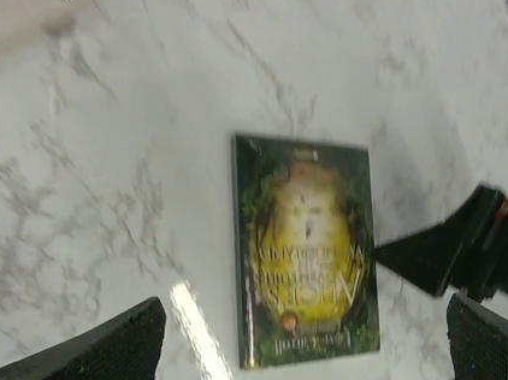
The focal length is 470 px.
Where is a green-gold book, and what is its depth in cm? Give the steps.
Pixel: (303, 193)
Endpoints: (300, 140), (310, 359)
Size in pixels = √((310 − 300)² + (359 − 140)²) = 219 px
True size ≈ 21.2 cm
Distance from the camera = focal length × true size ÷ size in pixels = 470 × 21.2 ÷ 219 = 45.5 cm
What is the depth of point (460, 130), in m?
0.599
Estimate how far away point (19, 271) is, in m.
0.350
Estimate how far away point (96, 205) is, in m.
0.381
